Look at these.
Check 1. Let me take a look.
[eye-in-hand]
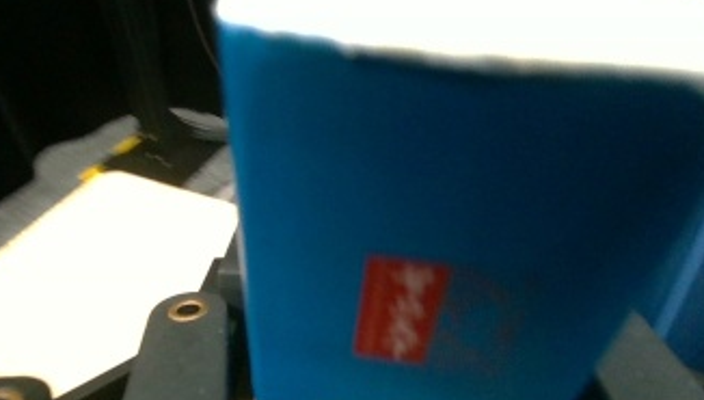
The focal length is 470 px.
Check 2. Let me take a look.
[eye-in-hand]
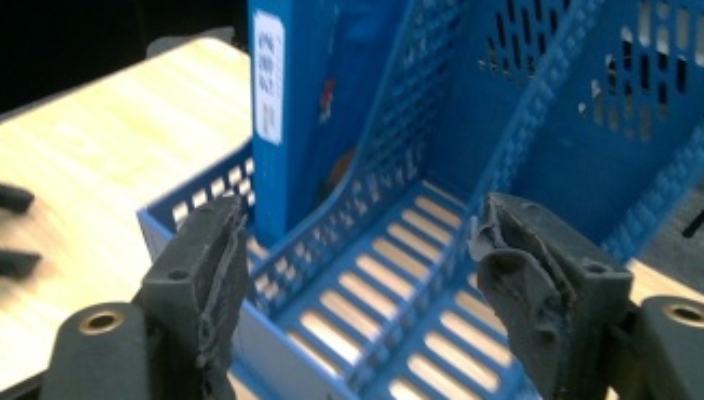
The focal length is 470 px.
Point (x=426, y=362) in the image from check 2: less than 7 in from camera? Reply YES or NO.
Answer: NO
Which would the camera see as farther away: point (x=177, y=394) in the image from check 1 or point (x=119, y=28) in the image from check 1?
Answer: point (x=119, y=28) in the image from check 1
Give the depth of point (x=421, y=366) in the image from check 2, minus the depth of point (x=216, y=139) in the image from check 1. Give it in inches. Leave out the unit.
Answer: -46.8
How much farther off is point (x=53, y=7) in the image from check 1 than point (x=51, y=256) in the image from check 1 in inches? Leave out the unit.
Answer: 33.0
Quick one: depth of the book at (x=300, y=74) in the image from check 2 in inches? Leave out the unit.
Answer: 10.7
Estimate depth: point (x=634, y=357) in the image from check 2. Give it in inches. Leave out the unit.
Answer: 2.7
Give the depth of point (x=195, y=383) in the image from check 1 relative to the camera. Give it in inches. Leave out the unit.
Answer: 2.5
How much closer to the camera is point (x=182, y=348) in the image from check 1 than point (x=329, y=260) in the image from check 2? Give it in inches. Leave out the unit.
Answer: 12.3
